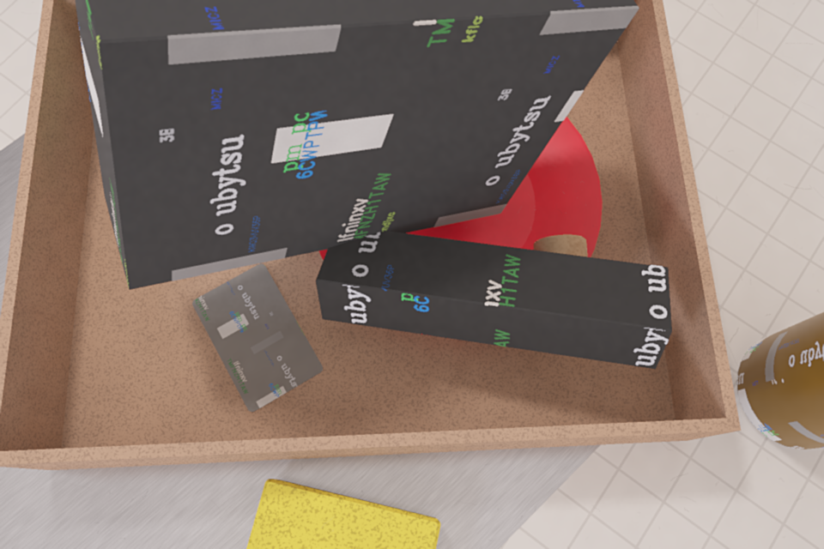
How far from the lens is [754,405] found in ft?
1.413

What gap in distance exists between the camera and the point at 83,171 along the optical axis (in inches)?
19.11

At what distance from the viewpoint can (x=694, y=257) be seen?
15.97 inches

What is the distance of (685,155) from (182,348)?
0.338 metres

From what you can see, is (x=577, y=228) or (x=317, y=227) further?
(x=577, y=228)

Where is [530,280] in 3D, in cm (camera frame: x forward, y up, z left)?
(38.2, -0.3, -6.5)

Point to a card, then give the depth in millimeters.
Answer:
[257,337], 459 millimeters

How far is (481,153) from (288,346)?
0.182 metres

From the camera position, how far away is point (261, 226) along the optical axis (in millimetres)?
352

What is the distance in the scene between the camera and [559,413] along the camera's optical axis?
44.6 centimetres

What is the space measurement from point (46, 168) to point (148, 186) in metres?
0.187

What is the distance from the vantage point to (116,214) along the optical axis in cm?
32.1

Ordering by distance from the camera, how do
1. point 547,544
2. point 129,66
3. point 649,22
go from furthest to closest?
point 649,22 → point 547,544 → point 129,66

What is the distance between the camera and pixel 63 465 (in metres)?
0.395

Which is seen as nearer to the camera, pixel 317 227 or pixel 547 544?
pixel 317 227

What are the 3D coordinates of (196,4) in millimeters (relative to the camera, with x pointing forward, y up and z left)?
(240, 92, 74)

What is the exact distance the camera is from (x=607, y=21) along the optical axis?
315 mm

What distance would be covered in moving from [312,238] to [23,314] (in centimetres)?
17.3
